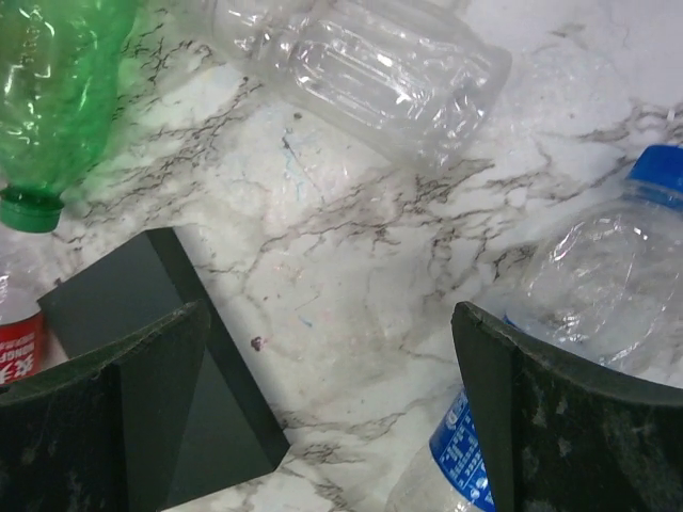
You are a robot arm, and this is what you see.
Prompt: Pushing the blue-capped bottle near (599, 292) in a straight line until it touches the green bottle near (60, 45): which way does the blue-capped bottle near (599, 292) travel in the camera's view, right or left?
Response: left

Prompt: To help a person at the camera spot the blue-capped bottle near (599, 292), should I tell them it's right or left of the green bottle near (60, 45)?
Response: right

